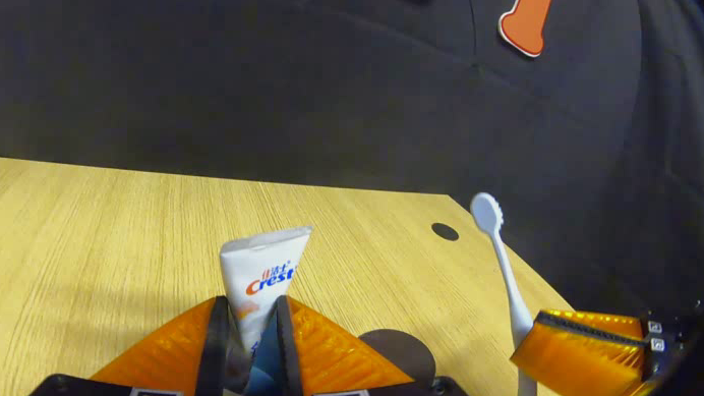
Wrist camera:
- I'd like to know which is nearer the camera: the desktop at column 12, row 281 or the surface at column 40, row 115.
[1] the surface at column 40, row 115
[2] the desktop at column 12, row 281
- [2] the desktop at column 12, row 281
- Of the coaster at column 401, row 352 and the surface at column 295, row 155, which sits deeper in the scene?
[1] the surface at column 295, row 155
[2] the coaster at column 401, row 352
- [1] the surface at column 295, row 155
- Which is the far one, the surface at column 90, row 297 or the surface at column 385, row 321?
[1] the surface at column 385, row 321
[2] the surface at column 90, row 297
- [1] the surface at column 385, row 321
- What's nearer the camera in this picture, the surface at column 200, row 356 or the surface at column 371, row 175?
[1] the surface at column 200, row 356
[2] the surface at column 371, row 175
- [1] the surface at column 200, row 356
